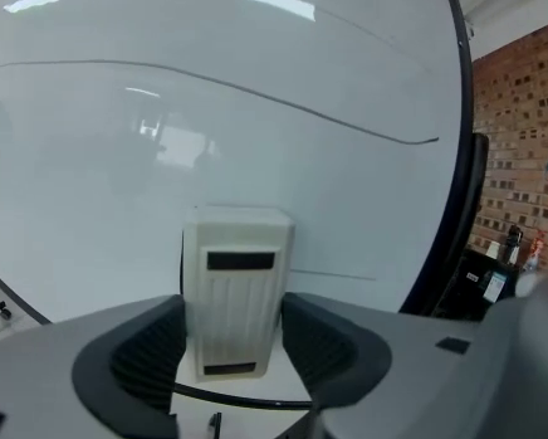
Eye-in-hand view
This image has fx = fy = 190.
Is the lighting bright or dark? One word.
Bright
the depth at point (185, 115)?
10.5 centimeters
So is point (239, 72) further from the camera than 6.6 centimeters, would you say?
Yes
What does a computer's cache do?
A cache keeps frequently used data close at hand so it can be accessed faster.
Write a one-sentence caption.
A robot gripper holds a cream ribbed object in front of a glossy whiteboard.
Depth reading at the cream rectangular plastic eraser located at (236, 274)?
9.4 centimeters
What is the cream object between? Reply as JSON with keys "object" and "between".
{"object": "cream ribbed object", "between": "two black gripper fingers"}
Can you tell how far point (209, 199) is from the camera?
12.4 centimeters
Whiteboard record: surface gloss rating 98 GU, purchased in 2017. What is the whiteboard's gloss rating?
The whiteboard's gloss rating is 98 GU.
